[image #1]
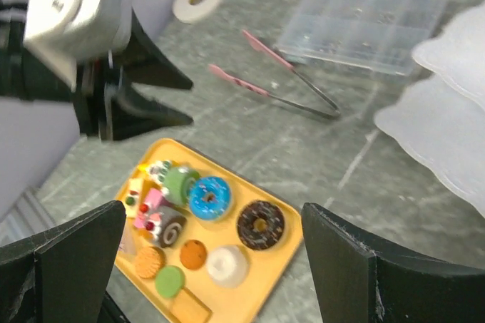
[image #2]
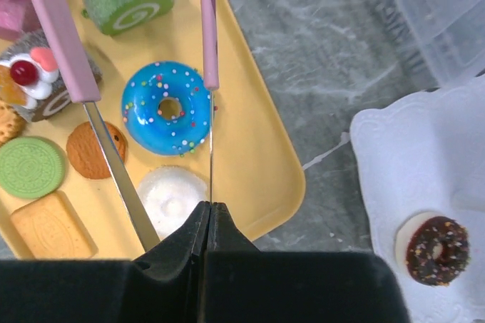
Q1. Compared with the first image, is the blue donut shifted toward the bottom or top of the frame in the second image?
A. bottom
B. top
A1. B

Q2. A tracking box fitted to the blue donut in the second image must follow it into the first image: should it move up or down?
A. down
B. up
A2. A

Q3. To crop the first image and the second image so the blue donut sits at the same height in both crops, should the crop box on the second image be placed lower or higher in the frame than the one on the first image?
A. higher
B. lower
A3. A

